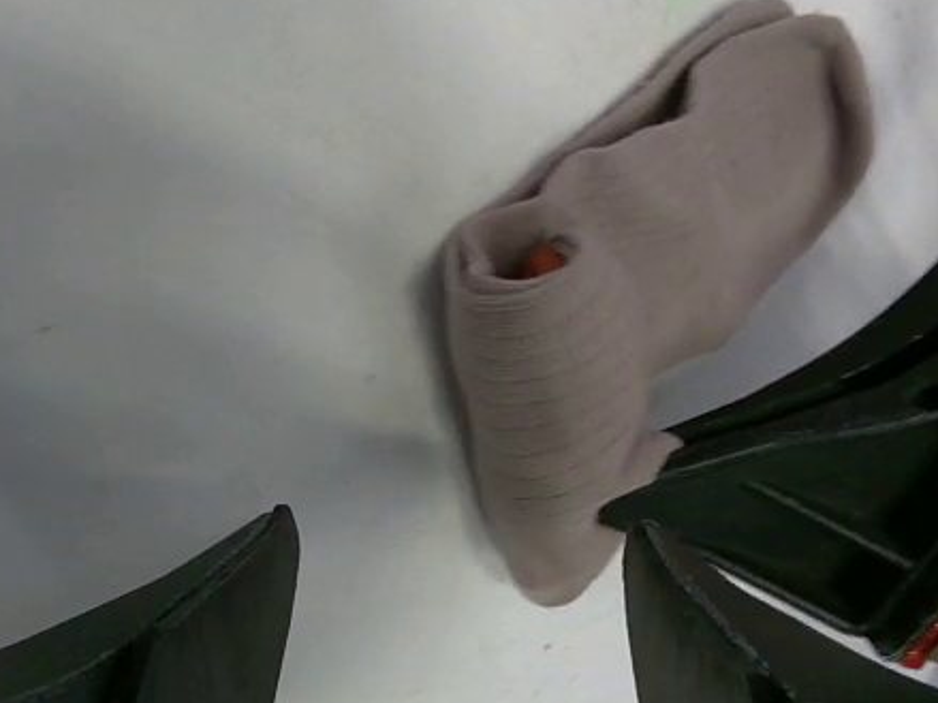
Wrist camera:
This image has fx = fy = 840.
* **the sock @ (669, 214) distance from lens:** 21.9cm
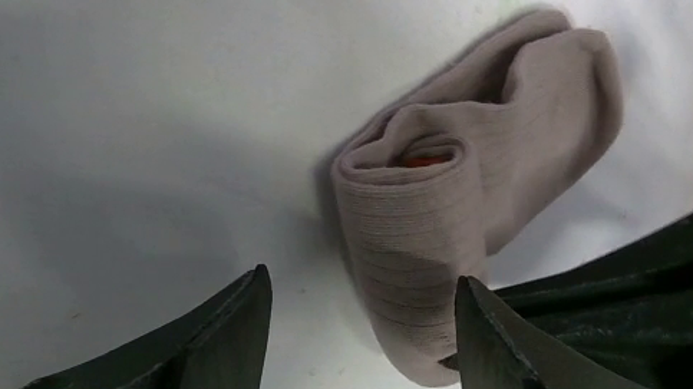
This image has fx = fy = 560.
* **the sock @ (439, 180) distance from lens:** 15.4cm
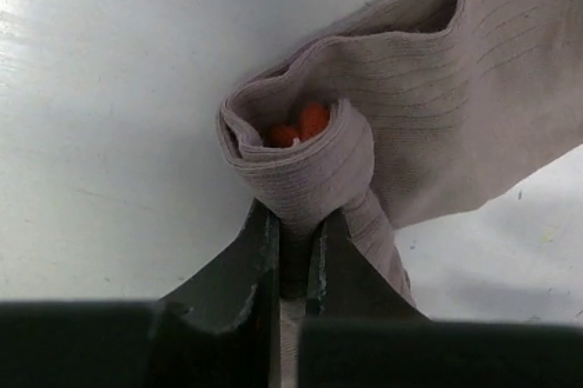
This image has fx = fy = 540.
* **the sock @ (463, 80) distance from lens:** 15.7cm
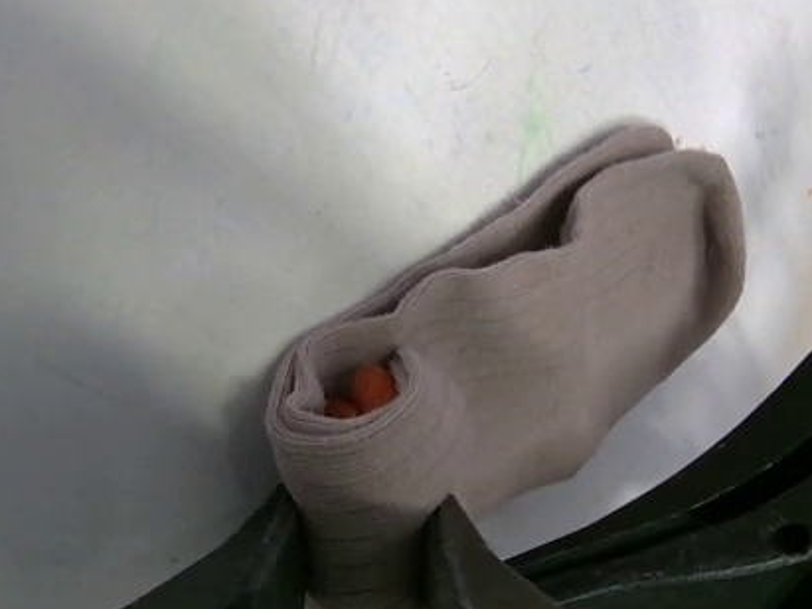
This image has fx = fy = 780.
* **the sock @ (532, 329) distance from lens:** 16.8cm
